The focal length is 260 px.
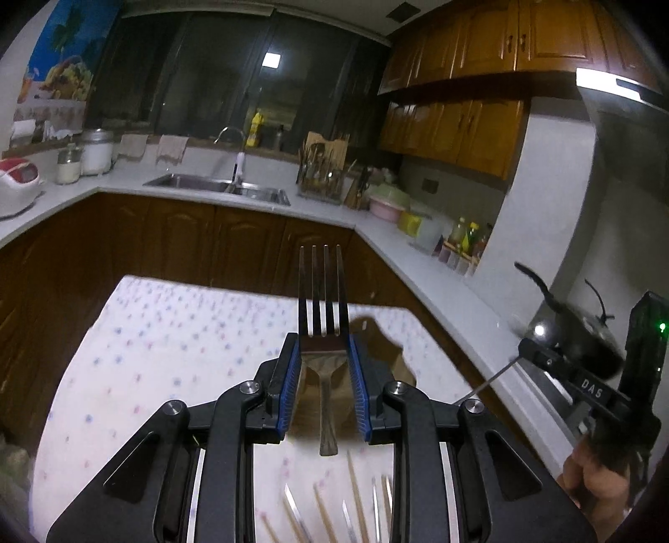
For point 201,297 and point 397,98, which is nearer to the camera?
point 201,297

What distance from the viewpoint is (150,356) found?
1.132 ft

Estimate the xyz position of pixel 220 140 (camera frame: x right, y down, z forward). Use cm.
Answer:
(-66.9, -88.5, 144.1)

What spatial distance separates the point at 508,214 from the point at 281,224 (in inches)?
40.47

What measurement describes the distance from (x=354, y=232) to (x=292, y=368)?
1.289m

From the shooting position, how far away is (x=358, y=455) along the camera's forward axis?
0.303 m

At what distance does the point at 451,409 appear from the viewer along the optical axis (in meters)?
0.068

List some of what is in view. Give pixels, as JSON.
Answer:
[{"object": "steel sink", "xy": [218, 188]}, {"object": "wok", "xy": [586, 334]}]

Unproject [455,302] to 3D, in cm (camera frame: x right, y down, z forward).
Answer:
(43.9, 9.1, 76.8)

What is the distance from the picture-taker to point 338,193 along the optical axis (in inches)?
64.14

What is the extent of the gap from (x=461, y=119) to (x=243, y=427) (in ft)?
4.475

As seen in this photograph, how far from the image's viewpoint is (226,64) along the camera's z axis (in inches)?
51.54

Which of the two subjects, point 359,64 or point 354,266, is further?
point 359,64

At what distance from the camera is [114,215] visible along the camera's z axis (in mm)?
991

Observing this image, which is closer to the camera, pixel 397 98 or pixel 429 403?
pixel 429 403

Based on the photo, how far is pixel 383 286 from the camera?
3.313 ft

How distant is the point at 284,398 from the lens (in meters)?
0.074

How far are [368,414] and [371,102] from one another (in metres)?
2.167
